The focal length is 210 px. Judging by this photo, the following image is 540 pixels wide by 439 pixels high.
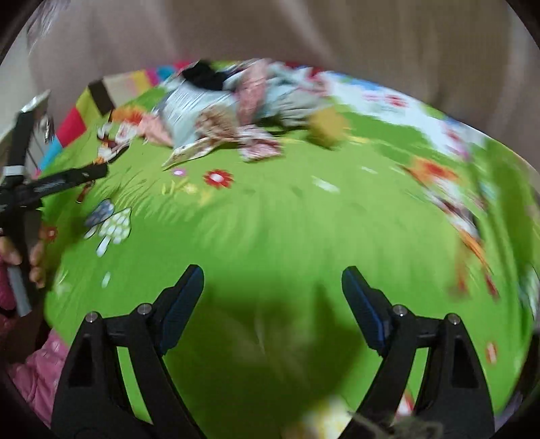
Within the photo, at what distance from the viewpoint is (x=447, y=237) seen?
18.4 centimetres

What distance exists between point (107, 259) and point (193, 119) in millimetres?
213

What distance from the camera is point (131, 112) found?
349 mm

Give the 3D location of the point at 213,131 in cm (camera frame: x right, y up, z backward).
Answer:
(-7.9, 10.5, -25.4)

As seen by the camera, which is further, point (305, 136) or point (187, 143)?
point (305, 136)

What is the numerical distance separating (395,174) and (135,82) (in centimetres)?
58.1

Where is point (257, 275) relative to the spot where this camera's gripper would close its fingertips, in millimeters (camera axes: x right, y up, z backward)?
(-14, -16, -37)

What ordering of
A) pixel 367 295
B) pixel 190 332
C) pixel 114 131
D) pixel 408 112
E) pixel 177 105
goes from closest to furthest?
pixel 367 295 → pixel 190 332 → pixel 177 105 → pixel 114 131 → pixel 408 112

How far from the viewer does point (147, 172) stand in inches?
9.92

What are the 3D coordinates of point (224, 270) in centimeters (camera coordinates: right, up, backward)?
(-4.1, -5.0, -16.7)

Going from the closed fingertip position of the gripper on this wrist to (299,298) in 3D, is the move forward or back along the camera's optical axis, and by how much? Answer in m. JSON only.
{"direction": "forward", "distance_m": 0.024}

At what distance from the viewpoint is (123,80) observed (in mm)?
317

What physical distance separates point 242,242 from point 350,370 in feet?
0.473

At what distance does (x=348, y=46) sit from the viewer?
325mm

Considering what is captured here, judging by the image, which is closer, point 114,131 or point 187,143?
point 187,143

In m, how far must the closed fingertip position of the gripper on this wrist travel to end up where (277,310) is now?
0.044

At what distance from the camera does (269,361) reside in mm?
122

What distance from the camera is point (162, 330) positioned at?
0.208 ft

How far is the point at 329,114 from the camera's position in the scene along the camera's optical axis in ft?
0.910

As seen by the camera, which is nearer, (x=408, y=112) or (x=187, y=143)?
(x=187, y=143)

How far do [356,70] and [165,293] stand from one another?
0.529 metres

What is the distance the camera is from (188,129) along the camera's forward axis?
0.862 feet

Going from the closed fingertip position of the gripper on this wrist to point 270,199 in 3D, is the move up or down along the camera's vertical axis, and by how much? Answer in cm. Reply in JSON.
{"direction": "up", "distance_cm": 4.9}

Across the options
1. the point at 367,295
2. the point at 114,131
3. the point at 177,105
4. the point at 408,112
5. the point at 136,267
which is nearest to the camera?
the point at 367,295

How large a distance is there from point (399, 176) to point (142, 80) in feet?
1.938

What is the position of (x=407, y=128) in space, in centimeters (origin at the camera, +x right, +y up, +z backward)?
(29.0, 17.8, -35.1)

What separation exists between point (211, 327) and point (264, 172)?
0.180m
